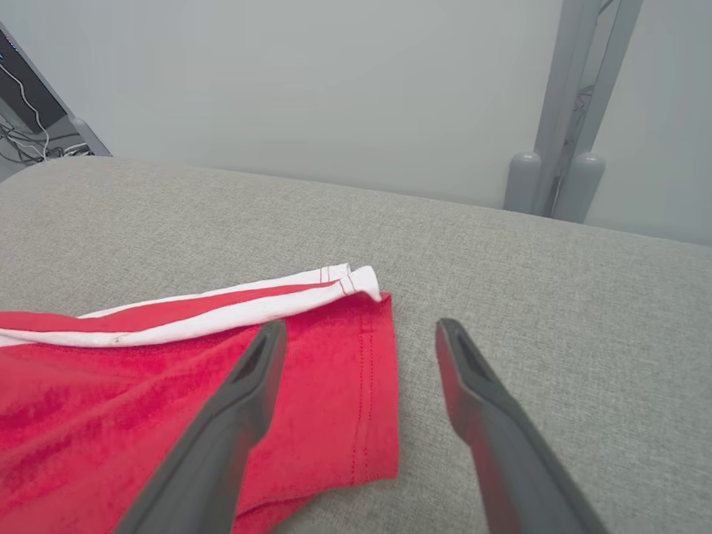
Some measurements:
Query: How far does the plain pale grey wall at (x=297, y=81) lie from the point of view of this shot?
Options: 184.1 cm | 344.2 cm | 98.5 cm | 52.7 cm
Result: 52.7 cm
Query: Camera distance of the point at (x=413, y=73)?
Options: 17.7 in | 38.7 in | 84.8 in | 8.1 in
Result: 17.7 in
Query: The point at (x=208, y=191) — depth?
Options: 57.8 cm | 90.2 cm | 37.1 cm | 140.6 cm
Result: 37.1 cm
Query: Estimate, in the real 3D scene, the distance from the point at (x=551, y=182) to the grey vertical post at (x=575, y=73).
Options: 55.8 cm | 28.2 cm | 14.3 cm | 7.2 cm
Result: 14.3 cm
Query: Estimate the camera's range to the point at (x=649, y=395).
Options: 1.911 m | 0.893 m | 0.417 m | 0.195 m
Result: 0.195 m
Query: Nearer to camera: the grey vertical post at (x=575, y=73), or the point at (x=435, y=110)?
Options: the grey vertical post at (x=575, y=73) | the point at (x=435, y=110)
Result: the grey vertical post at (x=575, y=73)
